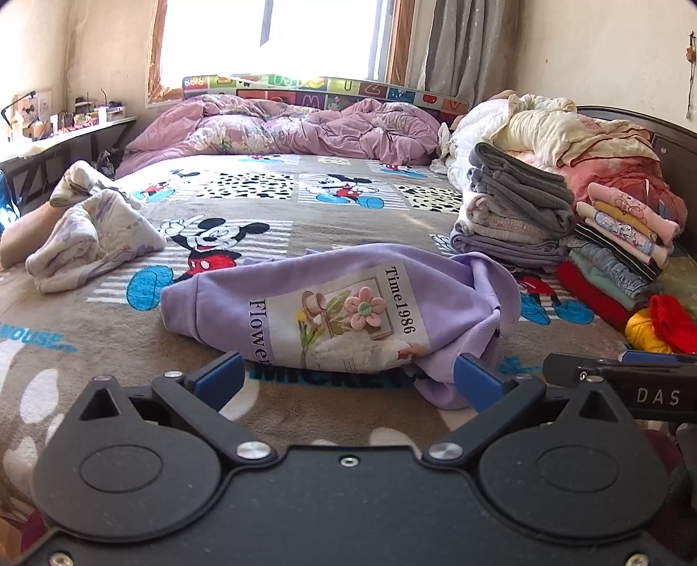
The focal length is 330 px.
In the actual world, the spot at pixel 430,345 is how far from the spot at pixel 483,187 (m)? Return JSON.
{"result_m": 0.446}
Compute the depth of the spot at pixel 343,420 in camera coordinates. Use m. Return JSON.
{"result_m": 0.294}
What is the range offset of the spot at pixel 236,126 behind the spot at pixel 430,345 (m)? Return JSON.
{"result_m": 1.073}
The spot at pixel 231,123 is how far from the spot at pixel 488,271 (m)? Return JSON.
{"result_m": 1.458}
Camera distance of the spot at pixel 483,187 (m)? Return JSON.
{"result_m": 0.614}
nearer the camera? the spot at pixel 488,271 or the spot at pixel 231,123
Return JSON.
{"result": "spot at pixel 488,271"}
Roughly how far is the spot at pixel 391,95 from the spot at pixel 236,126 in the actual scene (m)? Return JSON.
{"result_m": 0.908}
